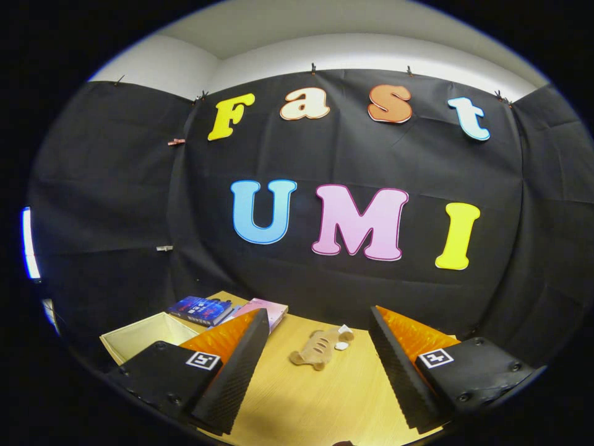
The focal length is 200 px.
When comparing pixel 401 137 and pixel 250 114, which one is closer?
pixel 401 137

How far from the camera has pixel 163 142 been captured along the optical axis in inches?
38.54

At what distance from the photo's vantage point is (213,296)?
0.921 meters

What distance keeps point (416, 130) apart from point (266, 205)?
741 millimetres

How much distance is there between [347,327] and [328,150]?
78.1cm

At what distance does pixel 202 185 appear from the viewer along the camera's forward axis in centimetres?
103.9

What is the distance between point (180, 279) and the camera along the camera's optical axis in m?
1.083

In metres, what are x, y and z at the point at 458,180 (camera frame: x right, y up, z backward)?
(0.617, 0.202, -0.592)

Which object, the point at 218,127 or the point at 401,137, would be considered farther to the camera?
the point at 218,127

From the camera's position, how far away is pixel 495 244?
0.536m

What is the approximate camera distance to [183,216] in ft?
3.611

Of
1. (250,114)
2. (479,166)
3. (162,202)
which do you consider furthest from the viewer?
(162,202)

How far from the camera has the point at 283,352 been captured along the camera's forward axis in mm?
546

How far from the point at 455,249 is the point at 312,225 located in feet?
1.971

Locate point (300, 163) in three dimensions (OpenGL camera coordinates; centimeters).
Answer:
(0.9, 28.5, -82.2)

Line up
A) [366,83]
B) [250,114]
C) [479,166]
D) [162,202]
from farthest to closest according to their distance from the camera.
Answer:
[162,202] → [250,114] → [366,83] → [479,166]

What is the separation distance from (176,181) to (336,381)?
1.366 meters

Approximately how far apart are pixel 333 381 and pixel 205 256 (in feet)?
3.189

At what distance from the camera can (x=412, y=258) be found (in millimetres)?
685

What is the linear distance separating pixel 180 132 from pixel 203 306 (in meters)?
1.226

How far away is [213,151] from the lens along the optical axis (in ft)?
3.283

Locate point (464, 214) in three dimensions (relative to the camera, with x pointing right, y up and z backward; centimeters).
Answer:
(64.9, 4.7, -59.4)
